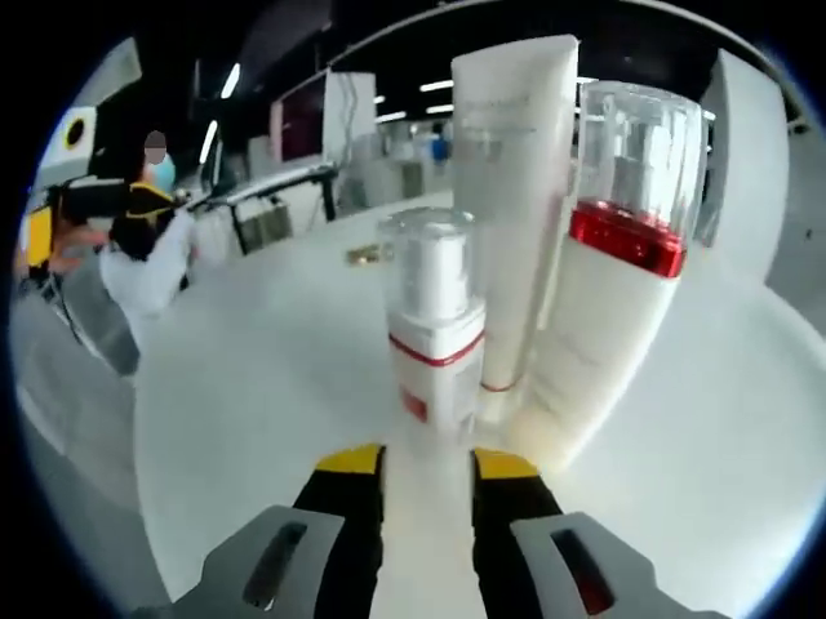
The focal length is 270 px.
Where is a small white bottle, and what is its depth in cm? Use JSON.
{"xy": [429, 244], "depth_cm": 6.9}
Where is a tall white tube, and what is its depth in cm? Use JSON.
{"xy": [514, 194], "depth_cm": 8.3}
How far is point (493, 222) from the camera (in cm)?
9.4
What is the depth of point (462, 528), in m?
0.104
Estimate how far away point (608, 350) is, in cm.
7.0
